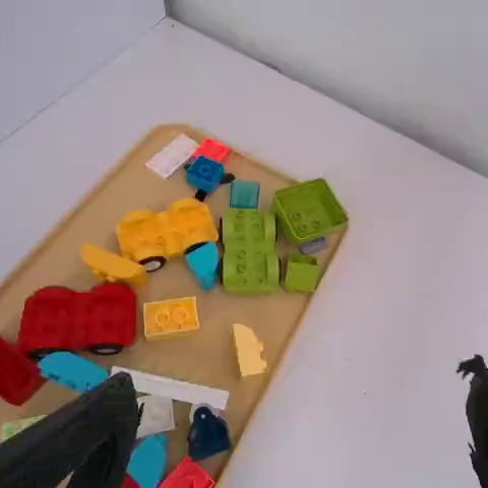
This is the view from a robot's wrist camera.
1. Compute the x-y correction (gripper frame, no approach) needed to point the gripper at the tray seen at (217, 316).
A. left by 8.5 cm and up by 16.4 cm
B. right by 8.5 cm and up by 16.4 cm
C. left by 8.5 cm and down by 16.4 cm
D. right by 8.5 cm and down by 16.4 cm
C
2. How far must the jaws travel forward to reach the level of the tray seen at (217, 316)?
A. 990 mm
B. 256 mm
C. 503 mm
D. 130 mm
B
